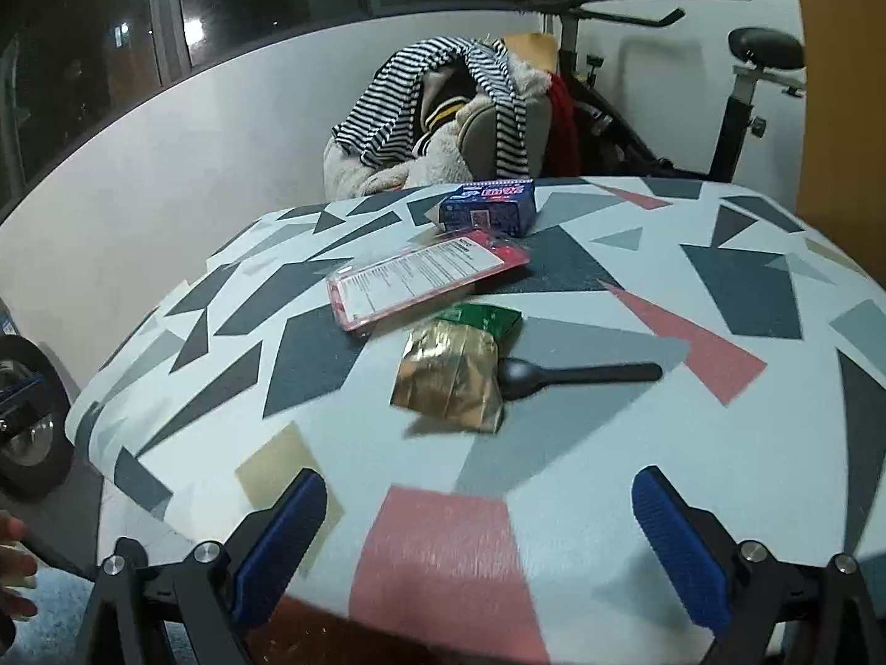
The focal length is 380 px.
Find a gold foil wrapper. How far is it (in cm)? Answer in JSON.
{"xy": [447, 373], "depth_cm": 19.2}
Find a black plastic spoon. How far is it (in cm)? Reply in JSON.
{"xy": [519, 379], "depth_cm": 20.4}
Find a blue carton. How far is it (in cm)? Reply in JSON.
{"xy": [502, 205], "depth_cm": 34.6}
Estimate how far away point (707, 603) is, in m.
0.060
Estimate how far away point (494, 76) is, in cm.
68.3
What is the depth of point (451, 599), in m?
0.131
